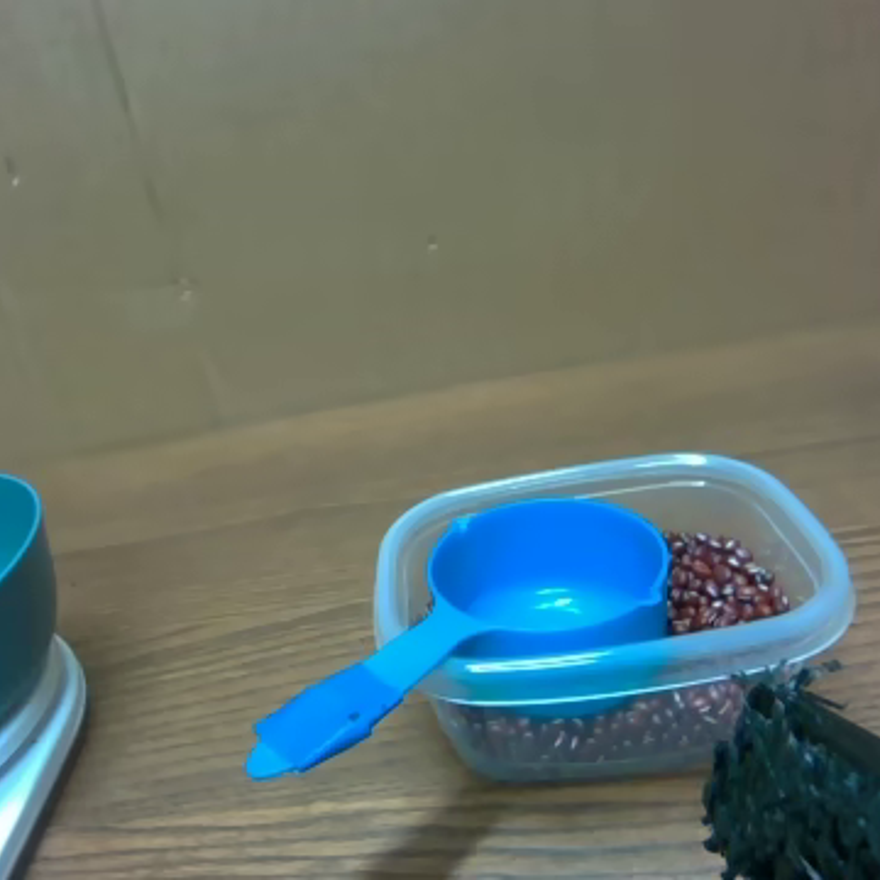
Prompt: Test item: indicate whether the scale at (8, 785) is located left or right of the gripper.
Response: left

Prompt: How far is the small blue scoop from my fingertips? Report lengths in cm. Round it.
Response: 25 centimetres

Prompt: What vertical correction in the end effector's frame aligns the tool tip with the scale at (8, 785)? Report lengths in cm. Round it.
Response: down by 19 centimetres

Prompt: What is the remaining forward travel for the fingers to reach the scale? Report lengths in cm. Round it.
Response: 16 centimetres

